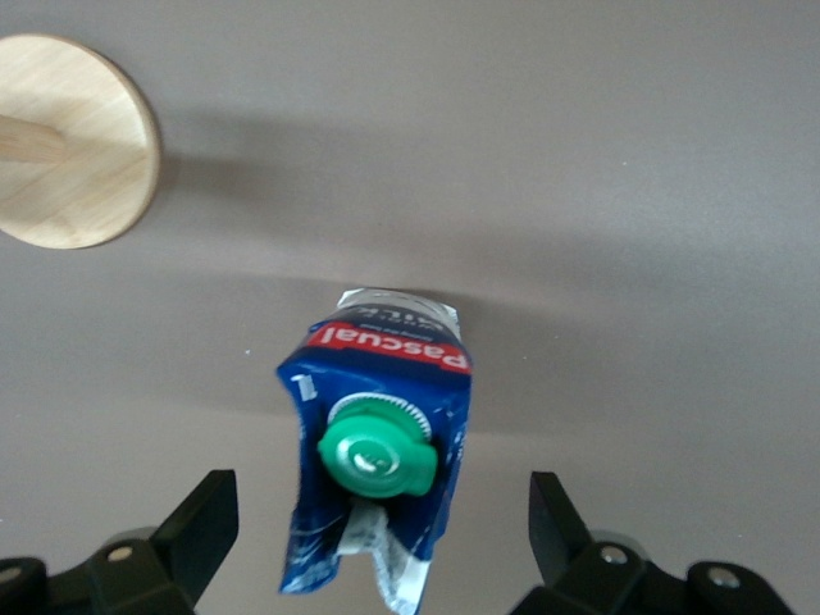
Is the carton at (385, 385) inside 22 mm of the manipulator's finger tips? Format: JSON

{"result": false}

